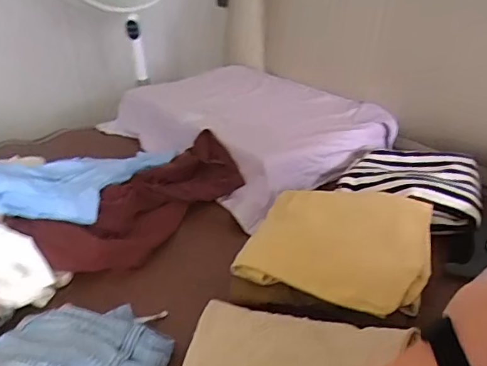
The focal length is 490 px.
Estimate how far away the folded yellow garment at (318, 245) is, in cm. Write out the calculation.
Edges: (255, 229), (430, 275)
Real size ≈ 26.6 cm
Size in pixels = √((430 - 255)² + (275 - 229)²) = 181 px
Depth = focal length × real size / size in pixels = 490 × 26.6 / 181 = 72.0 cm
